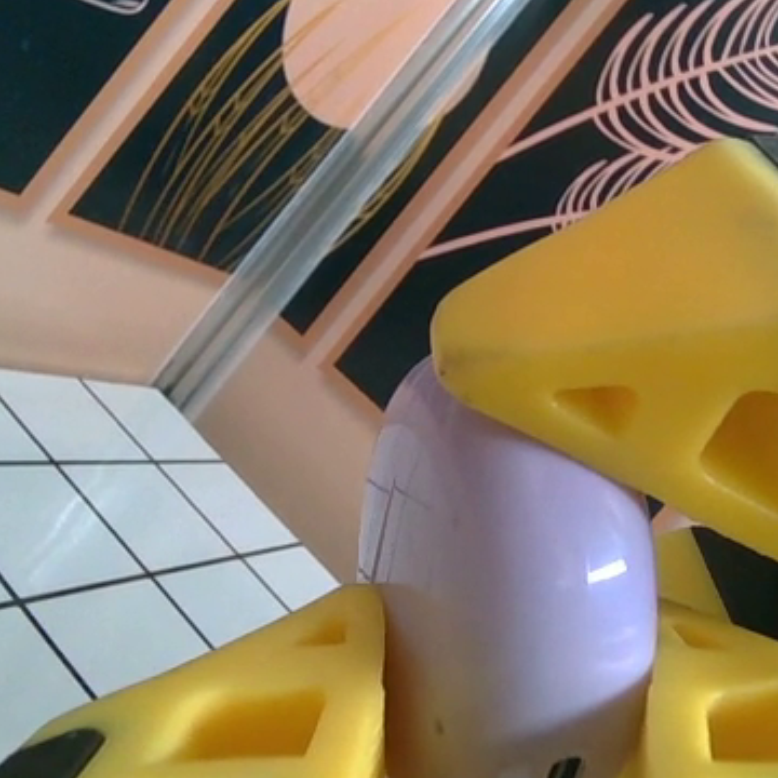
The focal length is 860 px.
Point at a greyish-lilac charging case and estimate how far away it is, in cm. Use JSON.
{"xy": [498, 606], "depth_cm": 7.1}
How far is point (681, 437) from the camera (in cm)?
7.0
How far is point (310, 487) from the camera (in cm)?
78.2
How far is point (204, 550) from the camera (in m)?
0.579
